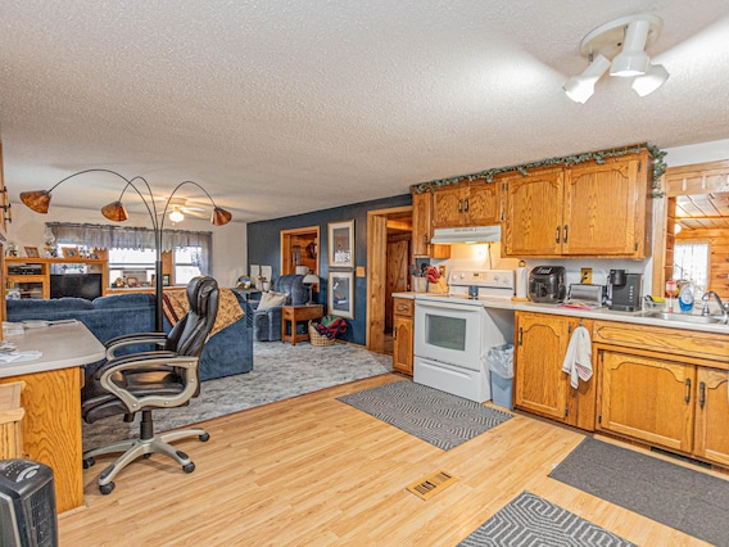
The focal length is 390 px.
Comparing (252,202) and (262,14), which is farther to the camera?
(252,202)

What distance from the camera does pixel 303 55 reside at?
1738 millimetres

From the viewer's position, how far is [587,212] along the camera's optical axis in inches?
125

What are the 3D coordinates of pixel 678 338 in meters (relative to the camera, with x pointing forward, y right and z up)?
(2.48, 2.00, -0.41)

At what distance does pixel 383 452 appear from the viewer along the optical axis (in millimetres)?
2608

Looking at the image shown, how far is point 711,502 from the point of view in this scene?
6.79 ft

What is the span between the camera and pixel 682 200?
3066mm

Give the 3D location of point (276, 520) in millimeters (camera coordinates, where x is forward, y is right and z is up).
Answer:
(1930, -432, -1217)

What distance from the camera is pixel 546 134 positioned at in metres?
2.69

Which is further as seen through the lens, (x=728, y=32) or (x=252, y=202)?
(x=252, y=202)

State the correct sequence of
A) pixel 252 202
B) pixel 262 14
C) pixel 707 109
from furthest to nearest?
pixel 252 202, pixel 707 109, pixel 262 14

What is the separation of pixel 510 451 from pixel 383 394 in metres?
1.33

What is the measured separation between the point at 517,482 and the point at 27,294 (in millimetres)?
6976

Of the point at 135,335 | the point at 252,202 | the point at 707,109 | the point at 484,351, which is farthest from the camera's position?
the point at 252,202

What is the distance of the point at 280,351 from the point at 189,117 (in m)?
3.64

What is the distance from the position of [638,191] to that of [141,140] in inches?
148

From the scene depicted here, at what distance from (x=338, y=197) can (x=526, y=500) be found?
4.19m

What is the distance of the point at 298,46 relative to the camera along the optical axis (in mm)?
1666

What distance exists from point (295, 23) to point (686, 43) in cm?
156

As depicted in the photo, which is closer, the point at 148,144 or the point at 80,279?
the point at 148,144

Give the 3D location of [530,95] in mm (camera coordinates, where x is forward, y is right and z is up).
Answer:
(2094, 895, 956)

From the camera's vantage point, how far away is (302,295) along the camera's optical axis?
21.2 ft

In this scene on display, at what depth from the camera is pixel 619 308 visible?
299cm
